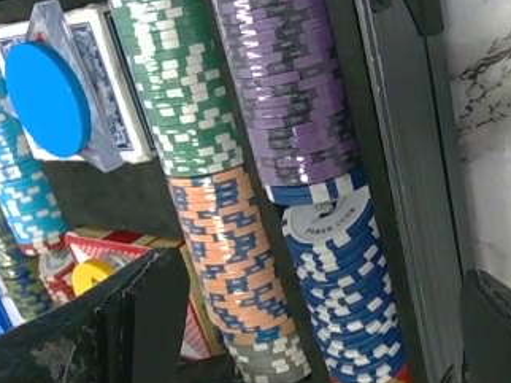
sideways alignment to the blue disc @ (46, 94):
Left: 11.5 centimeters
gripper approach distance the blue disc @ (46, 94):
11.7 centimeters
